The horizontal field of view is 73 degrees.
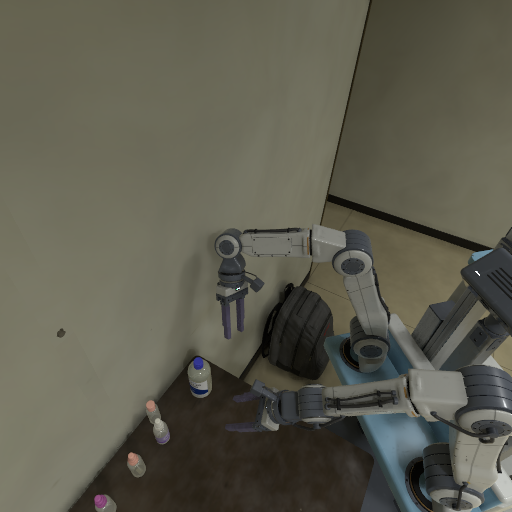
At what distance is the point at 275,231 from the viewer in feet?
2.636

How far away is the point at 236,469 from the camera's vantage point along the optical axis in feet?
2.964

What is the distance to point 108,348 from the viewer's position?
73.5 cm

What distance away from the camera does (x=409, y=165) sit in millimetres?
2651

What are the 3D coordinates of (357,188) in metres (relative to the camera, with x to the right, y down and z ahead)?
(0.877, -0.583, 2.981)

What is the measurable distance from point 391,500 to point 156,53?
162.2 centimetres

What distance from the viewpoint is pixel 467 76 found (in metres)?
2.162

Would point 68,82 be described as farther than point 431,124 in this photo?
No

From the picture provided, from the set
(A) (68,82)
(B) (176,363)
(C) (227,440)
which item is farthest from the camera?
(B) (176,363)

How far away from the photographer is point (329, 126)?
1.538 m

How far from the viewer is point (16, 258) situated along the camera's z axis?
477 millimetres

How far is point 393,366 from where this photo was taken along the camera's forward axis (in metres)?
1.061

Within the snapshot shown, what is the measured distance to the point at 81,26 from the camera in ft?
1.431

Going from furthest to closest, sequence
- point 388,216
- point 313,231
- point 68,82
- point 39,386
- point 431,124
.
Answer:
point 388,216
point 431,124
point 313,231
point 39,386
point 68,82

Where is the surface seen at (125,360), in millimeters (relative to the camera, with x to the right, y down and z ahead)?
(-306, 245, 809)

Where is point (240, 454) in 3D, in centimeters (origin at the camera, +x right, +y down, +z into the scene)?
(-4.2, 53.5, 93.0)

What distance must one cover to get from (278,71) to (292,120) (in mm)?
225

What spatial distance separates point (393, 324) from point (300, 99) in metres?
0.784

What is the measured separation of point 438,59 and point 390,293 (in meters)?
1.536

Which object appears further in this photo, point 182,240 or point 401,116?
point 401,116

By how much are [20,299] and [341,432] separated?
55.29 inches

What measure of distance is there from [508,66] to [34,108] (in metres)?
2.569

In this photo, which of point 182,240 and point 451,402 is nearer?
point 451,402
